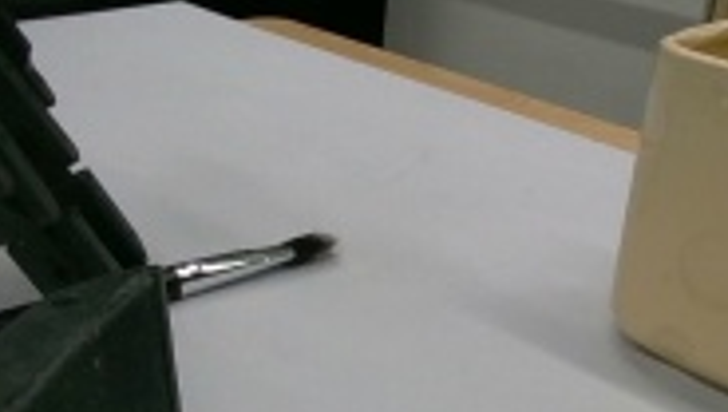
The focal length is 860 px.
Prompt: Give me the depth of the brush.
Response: 0.333 meters

